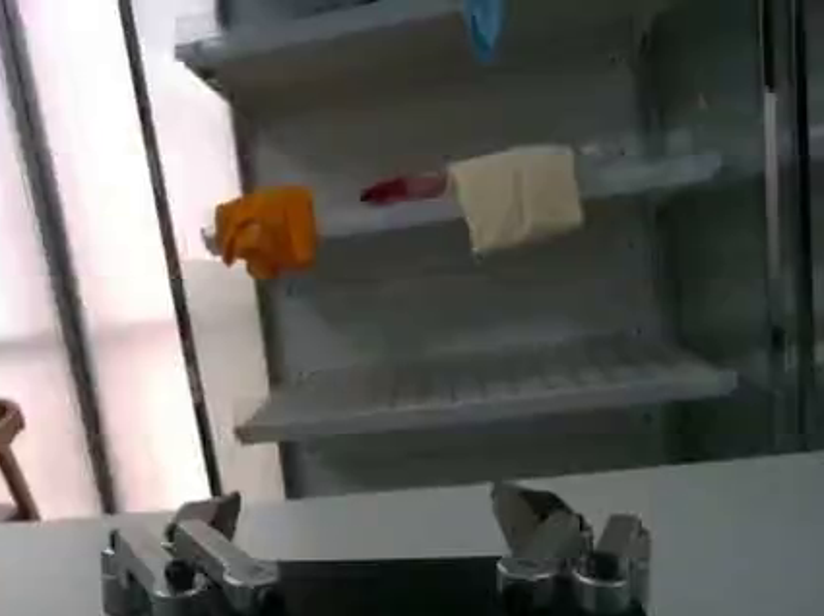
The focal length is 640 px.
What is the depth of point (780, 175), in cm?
92.6
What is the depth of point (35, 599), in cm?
53.8
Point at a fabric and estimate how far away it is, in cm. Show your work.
Pixel: (516, 186)
Endpoints: (461, 210), (576, 183)
Span in the image = √((576 − 461)² + (210 − 183)²) = 118 px
True span ≈ 19.4 cm
Distance from the camera = focal length × true span ÷ span in the image = 640 × 19.4 ÷ 118 = 105.2 cm
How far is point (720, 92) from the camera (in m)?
1.048
